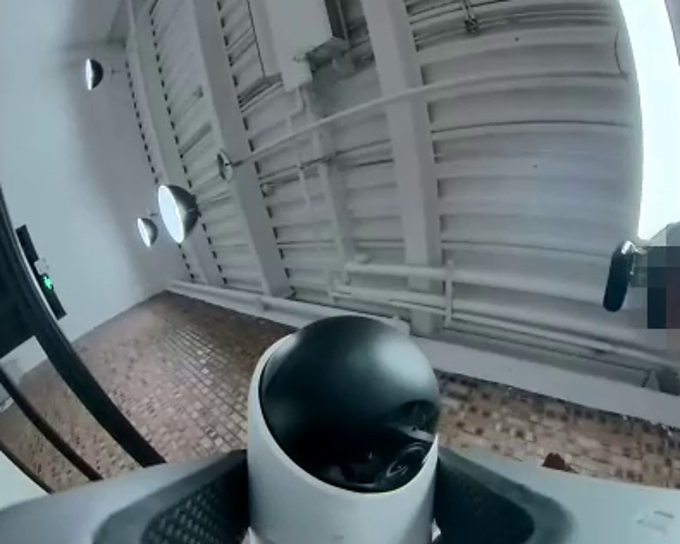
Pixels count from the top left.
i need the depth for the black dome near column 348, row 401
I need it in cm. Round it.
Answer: 6
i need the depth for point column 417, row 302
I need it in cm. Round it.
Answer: 169
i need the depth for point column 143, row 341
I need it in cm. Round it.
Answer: 283
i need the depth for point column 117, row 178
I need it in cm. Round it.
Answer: 425
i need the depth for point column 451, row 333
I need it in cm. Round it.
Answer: 201
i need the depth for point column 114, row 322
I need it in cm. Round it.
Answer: 396
